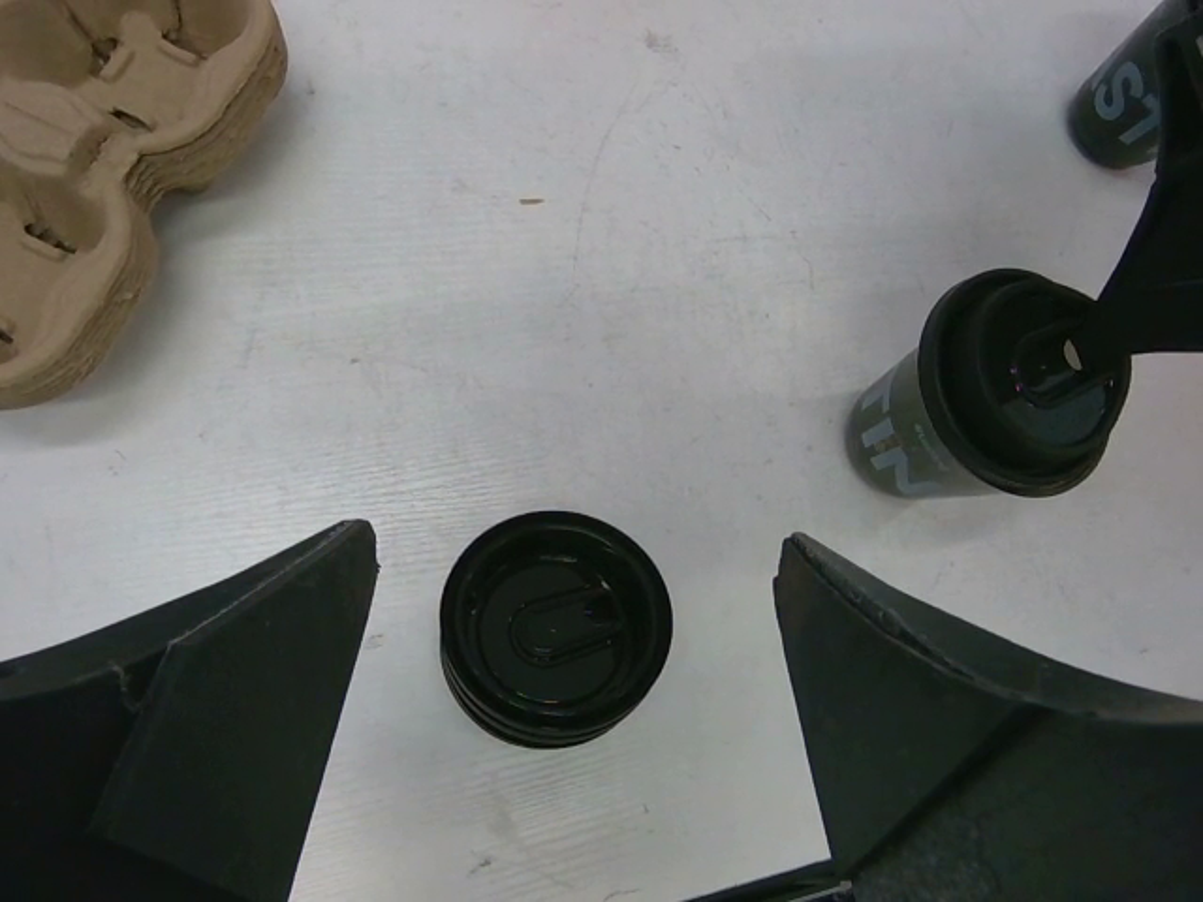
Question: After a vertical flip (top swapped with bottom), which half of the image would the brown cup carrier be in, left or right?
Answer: left

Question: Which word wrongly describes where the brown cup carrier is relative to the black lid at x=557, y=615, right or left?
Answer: right

